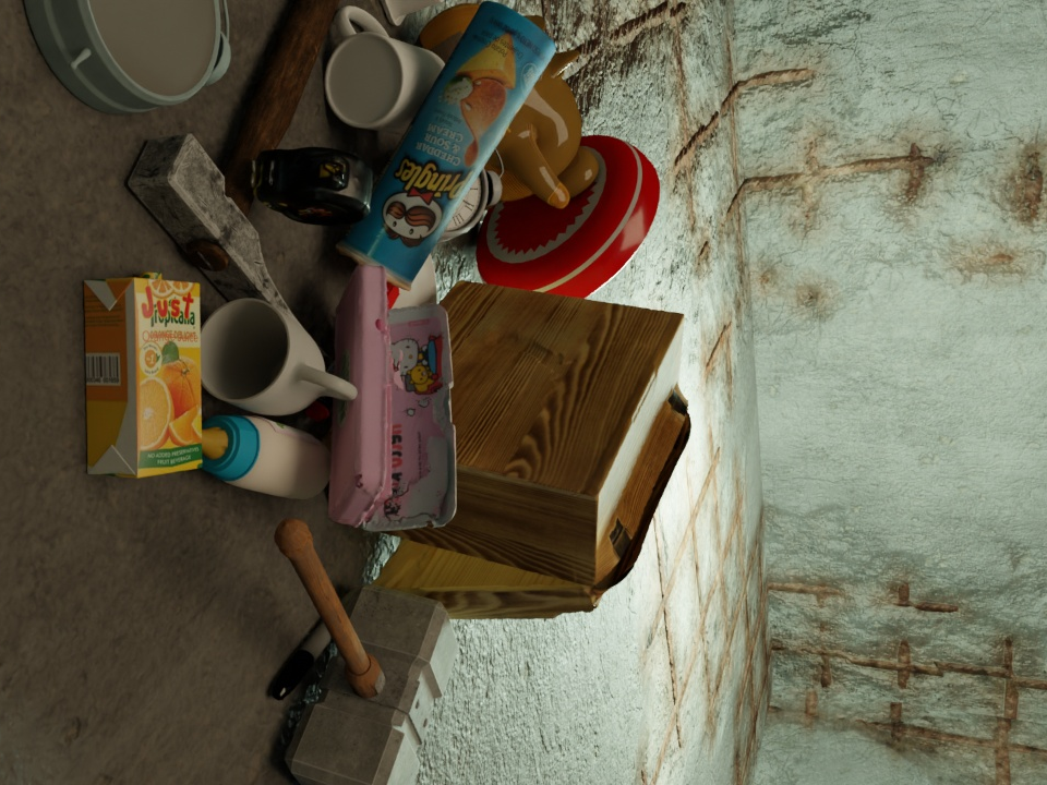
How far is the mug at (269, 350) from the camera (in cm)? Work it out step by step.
Opposite edges: (204, 388), (356, 388)
Actual size across the view ≈ 10.5 cm
Size in the image = 356 − 204 = 152 px
Focal length ≈ 1000 px
Depth = focal length × actual size ÷ size in the image = 1000 × 10.5 ÷ 152 = 69.1 cm
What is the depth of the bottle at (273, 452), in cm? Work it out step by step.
Opposite edges: (202, 440), (329, 468)
Actual size across the view ≈ 9.1 cm
Size in the image = √((329 − 202)² + (468 − 440)²) = 130 px
Depth = focal length × actual size ÷ size in the image = 1000 × 9.1 ÷ 130 = 70.0 cm
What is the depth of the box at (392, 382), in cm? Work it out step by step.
Opposite edges: (382, 268), (382, 532)
Actual size across the view ≈ 19.9 cm
Size in the image = 532 − 268 = 264 px
Depth = focal length × actual size ÷ size in the image = 1000 × 19.9 ÷ 264 = 75.4 cm
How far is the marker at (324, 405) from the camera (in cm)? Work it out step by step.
Opposite edges: (398, 289), (311, 423)
Actual size across the view ≈ 13.2 cm
Size in the image = √((398 − 311)² + (423 − 289)²) = 160 px
Depth = focal length × actual size ÷ size in the image = 1000 × 13.2 ÷ 160 = 82.5 cm
